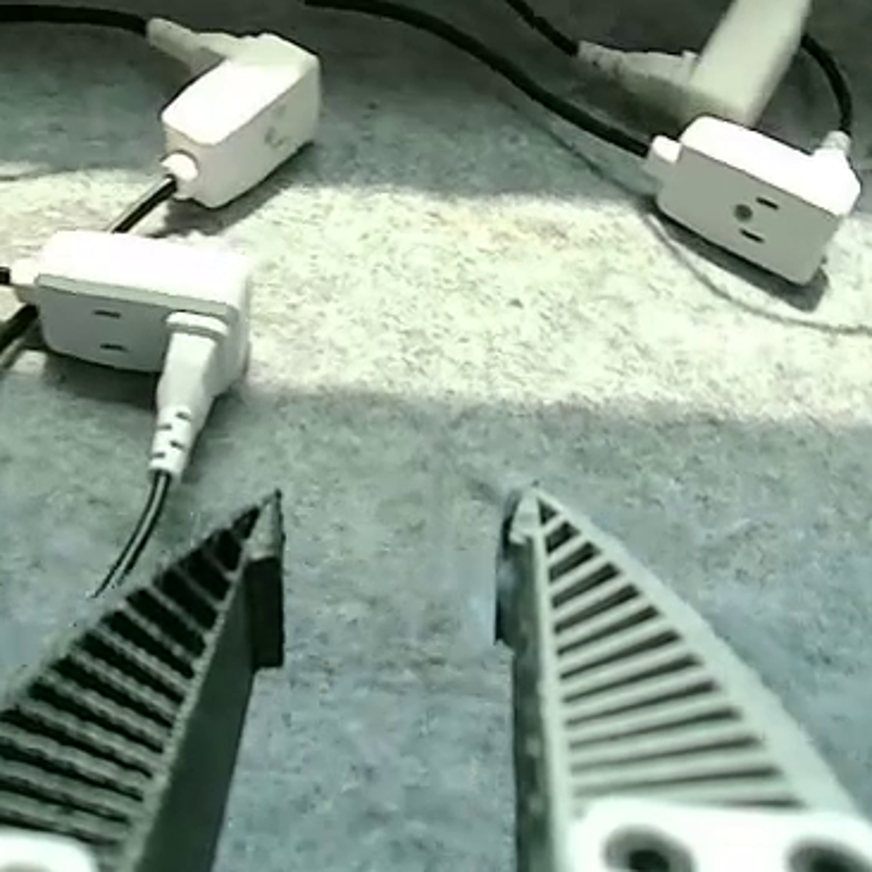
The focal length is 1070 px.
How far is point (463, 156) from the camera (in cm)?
33.9
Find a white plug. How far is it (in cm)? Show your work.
Location: (763, 198)
Endpoints: (677, 138), (843, 221)
Span in pixels = √((843 − 677)² + (221 − 138)²) = 186 px
Actual span ≈ 5.1 cm
Distance from the camera = focal length × actual span ÷ span in pixels = 1070 × 5.1 ÷ 186 = 29.3 cm
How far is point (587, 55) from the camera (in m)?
0.361
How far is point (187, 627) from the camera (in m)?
0.109
